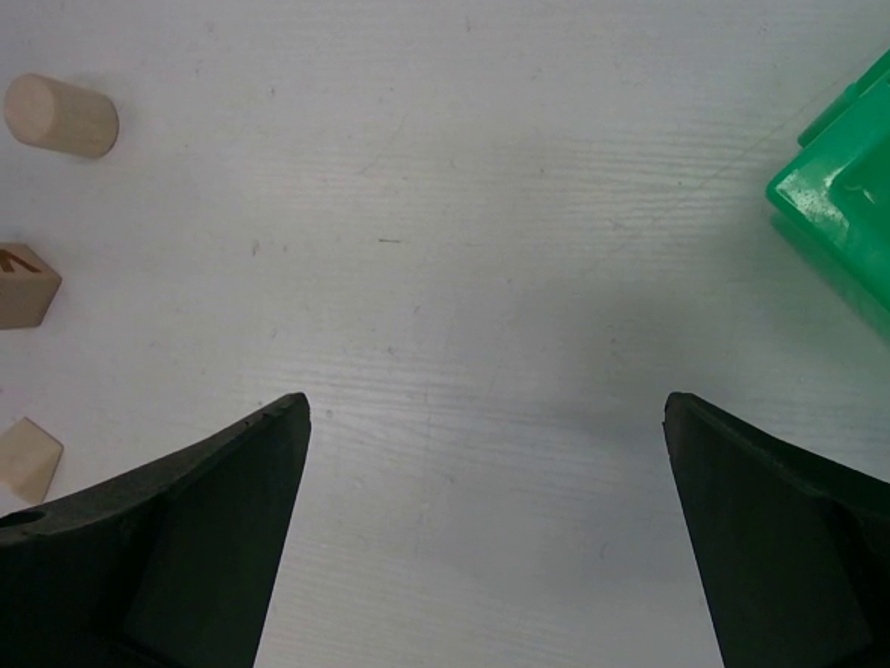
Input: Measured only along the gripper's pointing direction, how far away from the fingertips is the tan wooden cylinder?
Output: 142 mm
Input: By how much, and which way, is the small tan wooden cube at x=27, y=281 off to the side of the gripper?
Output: 217 mm to the left
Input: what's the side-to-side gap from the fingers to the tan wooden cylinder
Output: 185 mm to the left
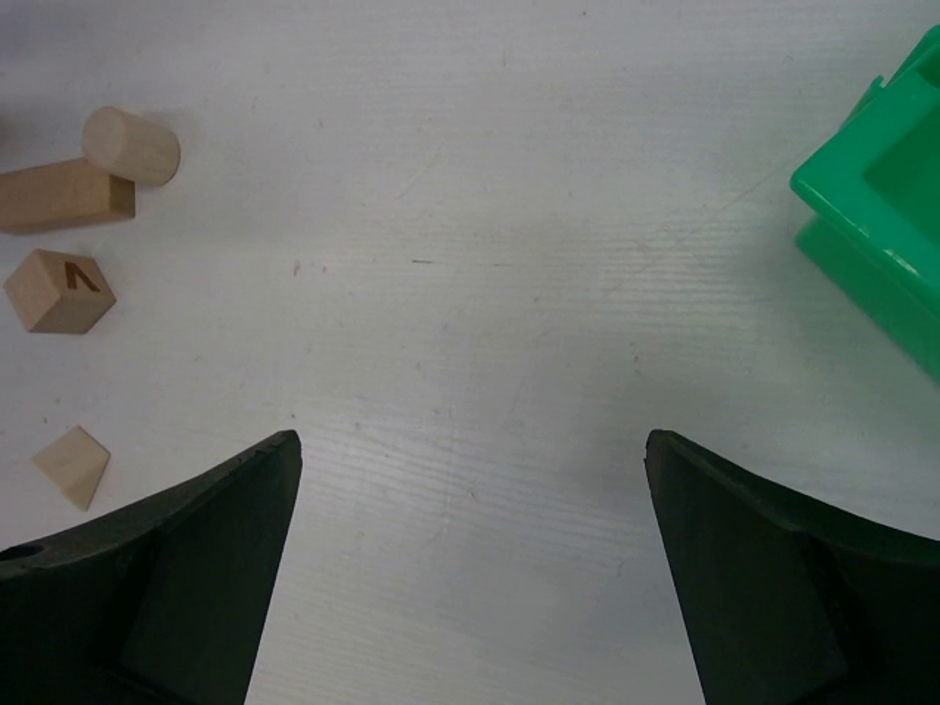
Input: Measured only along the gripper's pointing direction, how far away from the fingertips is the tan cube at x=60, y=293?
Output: 122 mm
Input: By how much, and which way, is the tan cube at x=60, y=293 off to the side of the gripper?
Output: 205 mm to the left
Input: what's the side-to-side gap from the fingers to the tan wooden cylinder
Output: 165 mm to the left
